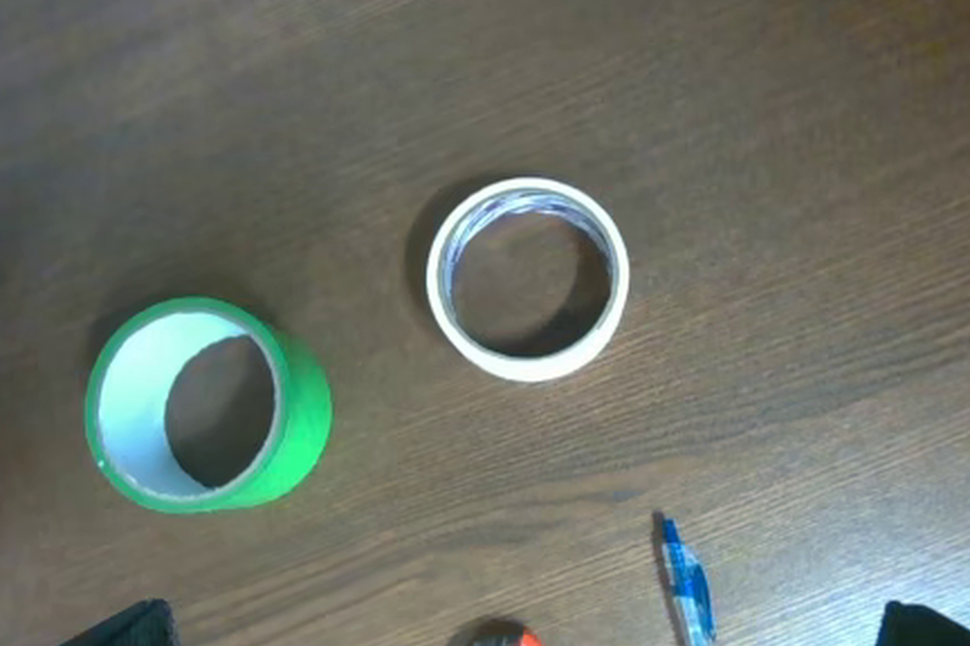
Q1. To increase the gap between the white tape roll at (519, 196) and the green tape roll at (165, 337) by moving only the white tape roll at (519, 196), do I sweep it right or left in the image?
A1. Right

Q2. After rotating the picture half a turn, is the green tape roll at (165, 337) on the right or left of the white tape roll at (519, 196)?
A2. Right

